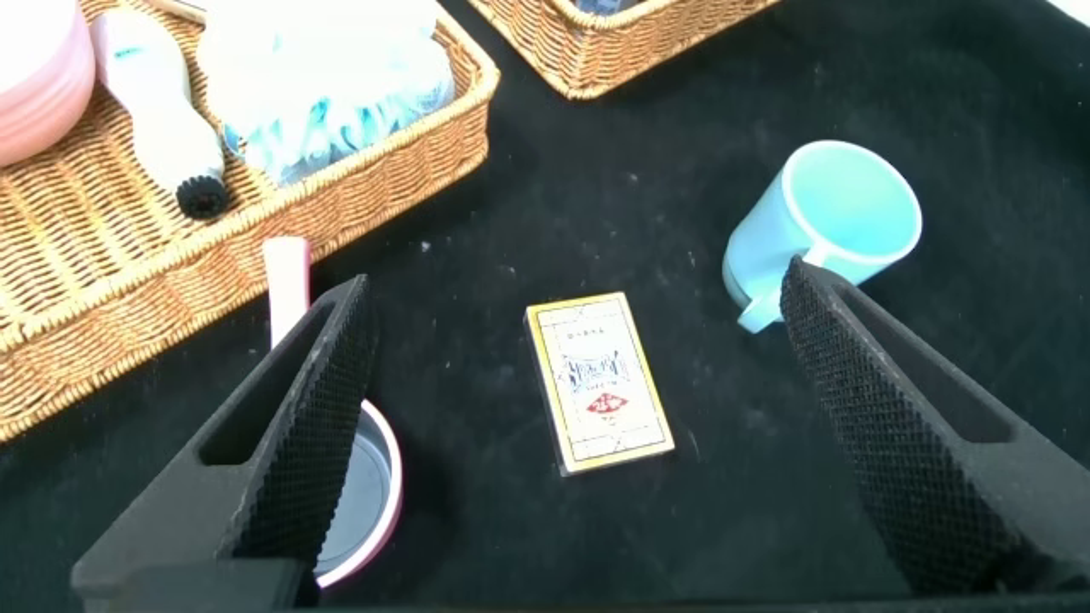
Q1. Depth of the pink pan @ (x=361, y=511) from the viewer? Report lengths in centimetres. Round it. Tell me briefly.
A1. The camera is separated from the pink pan @ (x=361, y=511) by 28cm.

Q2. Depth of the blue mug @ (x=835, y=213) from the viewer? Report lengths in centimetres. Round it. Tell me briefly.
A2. The camera is separated from the blue mug @ (x=835, y=213) by 33cm.

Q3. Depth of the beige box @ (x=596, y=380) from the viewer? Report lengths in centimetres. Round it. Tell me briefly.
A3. The camera is separated from the beige box @ (x=596, y=380) by 31cm.

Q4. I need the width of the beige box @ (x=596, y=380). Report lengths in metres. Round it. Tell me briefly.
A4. The beige box @ (x=596, y=380) measures 0.06m across.

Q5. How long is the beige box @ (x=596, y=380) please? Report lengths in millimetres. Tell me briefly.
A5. The estimated length of the beige box @ (x=596, y=380) is 97mm.

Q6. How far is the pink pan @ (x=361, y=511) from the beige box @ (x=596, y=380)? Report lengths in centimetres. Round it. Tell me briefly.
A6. Between the pink pan @ (x=361, y=511) and the beige box @ (x=596, y=380), the distance is 14cm.

